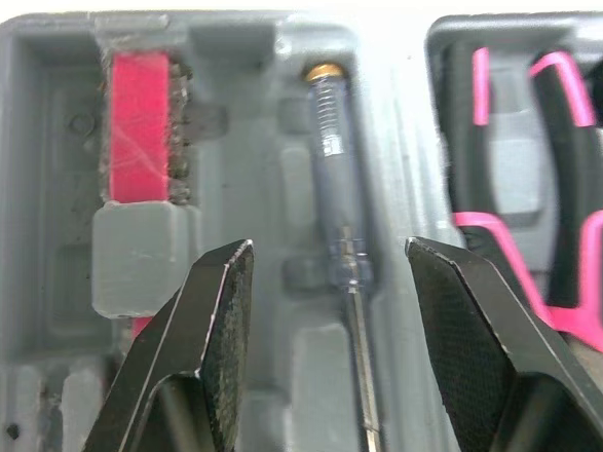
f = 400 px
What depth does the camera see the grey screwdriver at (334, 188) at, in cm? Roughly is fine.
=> Approximately 13 cm.
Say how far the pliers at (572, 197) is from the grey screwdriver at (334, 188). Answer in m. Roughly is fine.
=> Approximately 0.08 m.
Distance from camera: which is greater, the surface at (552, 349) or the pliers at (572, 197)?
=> The pliers at (572, 197).
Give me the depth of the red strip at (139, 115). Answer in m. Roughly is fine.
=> Approximately 0.12 m.
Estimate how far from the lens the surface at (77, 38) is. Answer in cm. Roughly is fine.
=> Approximately 12 cm.
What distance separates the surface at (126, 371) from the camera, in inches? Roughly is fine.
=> Approximately 2 in.
